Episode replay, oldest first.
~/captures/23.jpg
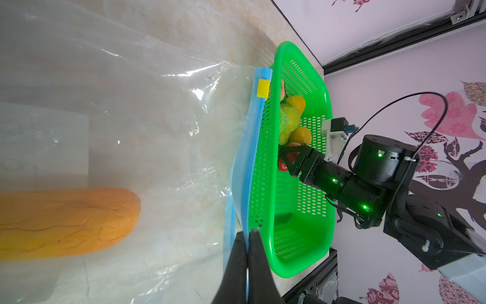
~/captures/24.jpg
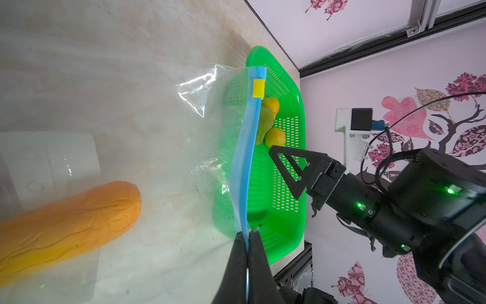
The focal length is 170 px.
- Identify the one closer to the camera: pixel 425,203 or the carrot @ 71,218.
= carrot @ 71,218
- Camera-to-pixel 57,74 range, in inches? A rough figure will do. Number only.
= 7
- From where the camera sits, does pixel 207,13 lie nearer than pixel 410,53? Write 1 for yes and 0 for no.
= 1
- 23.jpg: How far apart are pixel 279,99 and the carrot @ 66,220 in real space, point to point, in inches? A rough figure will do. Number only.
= 10
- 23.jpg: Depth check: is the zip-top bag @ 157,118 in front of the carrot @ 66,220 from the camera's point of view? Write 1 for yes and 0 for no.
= 0
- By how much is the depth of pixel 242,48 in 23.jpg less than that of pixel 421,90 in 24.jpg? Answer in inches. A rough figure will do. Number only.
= 8
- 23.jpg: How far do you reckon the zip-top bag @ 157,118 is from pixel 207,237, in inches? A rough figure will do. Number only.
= 7
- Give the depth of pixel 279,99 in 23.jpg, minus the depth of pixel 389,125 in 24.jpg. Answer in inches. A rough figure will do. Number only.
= -13
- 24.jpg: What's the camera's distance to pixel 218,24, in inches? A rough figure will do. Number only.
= 15
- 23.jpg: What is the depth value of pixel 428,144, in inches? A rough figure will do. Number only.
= 21
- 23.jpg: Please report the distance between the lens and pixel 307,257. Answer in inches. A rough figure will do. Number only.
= 12
